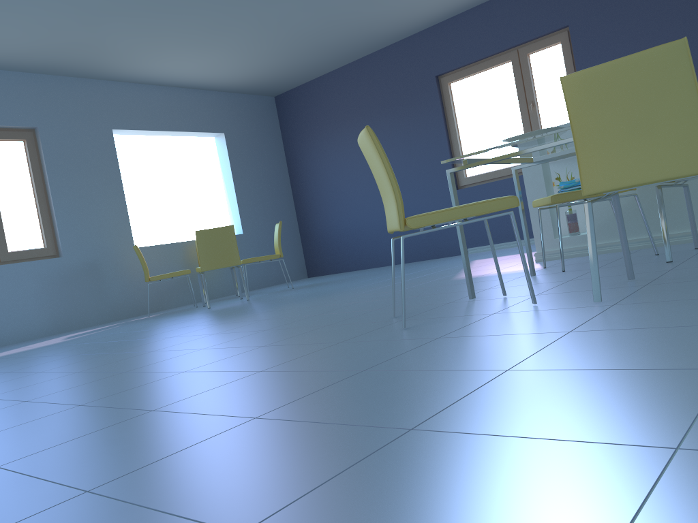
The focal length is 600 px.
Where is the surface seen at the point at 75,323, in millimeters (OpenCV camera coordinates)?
(-2629, 599, 5807)

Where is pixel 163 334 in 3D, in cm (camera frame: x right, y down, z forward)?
(-109, 43, 355)

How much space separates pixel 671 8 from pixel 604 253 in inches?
112

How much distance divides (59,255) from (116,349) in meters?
3.12

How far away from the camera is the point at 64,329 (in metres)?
5.72

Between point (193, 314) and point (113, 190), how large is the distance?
213 centimetres

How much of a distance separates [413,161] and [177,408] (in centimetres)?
577

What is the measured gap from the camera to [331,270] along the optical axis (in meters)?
7.94

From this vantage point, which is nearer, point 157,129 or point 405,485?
point 405,485

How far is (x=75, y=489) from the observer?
0.98 metres

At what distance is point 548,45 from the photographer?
5804mm

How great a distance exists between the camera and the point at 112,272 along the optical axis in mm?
6149

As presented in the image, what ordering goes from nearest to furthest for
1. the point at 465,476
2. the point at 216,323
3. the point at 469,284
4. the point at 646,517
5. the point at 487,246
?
the point at 646,517 → the point at 465,476 → the point at 469,284 → the point at 216,323 → the point at 487,246

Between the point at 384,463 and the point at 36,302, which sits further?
the point at 36,302

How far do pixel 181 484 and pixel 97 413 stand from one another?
0.77 metres

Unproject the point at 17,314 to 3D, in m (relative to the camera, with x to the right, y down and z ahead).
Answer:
(-2.98, 0.47, 5.43)

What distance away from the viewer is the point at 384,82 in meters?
7.02

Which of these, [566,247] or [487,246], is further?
[487,246]

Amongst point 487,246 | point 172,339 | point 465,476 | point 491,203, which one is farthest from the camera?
point 487,246

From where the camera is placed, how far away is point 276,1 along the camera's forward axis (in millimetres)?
5180

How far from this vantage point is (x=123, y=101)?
6.48m

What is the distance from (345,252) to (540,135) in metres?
5.59

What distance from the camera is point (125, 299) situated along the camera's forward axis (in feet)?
20.4
